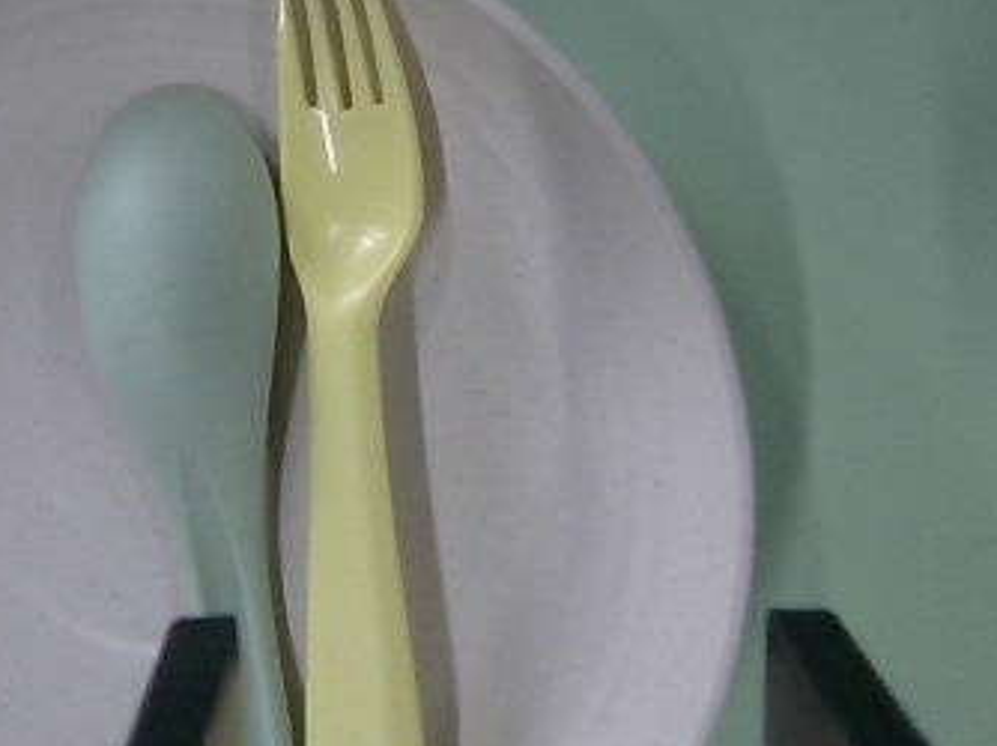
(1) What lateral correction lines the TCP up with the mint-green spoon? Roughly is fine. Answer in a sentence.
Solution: The left/right gap between the gripper fingers and the mint-green spoon measures 0.05 m to the left.
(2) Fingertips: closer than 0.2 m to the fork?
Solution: yes
